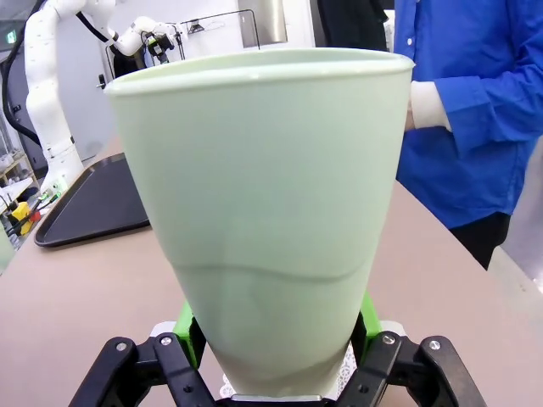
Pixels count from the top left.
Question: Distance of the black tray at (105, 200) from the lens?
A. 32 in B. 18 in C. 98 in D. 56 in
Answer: B

